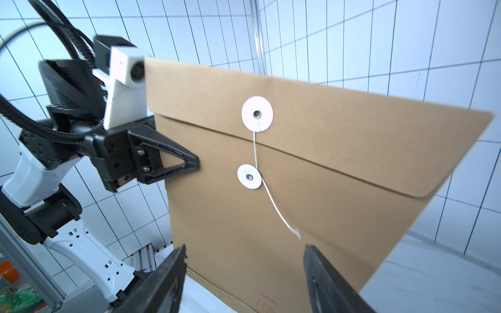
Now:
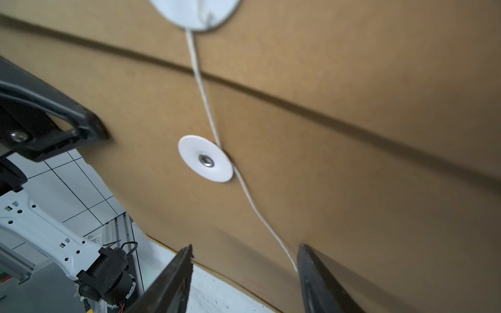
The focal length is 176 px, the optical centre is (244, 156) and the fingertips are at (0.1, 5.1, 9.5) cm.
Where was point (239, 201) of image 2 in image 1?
[263, 201]
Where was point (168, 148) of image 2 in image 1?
[230, 173]
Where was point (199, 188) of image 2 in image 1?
[240, 196]
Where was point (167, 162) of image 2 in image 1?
[227, 181]
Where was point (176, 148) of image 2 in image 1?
[236, 171]
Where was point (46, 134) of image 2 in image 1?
[159, 168]
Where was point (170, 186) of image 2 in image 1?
[220, 199]
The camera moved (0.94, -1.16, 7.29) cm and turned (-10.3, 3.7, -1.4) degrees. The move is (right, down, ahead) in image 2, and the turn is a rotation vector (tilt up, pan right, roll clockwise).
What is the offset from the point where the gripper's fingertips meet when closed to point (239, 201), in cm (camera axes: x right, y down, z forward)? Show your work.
Match in image 1: (263, 201)
Lens distortion: small
With the camera's turn undone = (263, 201) rotated by (10.3, -3.7, 1.4) degrees = (250, 169)
Parallax in y = 169 - 201 = -32 px
Pixels from centre = 169 - 156 = 13 px
Depth = (focal length * move down - pixels from centre * move ahead) / parallax = (176 * (-1.16) - 13 * 7.29) / (-32) = (-204.16 - 94.77) / (-32) = -298.93 / (-32) = 9.3 cm
Right of the camera ≈ -0.2 cm
Down from the camera ≈ 2.2 cm
Offset = (right, down, depth) - fingertips = (-0.2, 2.2, 9.3) - (0.1, 5.1, 9.5) = (-0.3, -2.9, -0.2) cm
Would closing now pinch that exact spot? no
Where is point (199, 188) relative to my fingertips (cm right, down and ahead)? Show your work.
Match in image 1: (240, 196)
Lens distortion: small
With the camera's turn undone = (240, 196) rotated by (10.3, -3.7, 1.4) degrees = (228, 164)
Parallax in x = 228 - 199 = 29 px
Pixels from centre = 228 - 244 = -16 px
Depth = (focal length * move right - pixels from centre * move ahead) / parallax = (176 * 0.94 - (-16) * 7.29) / 29 = (165.44 - (-116.64)) / 29 = 282.08 / 29 = 9.7 cm
Right of the camera ≈ -2.5 cm
Down from the camera ≈ 1.6 cm
Offset = (right, down, depth) - fingertips = (-2.5, 1.6, 9.7) - (0.1, 5.1, 9.5) = (-2.6, -3.5, 0.2) cm
Would closing now pinch that exact spot? no
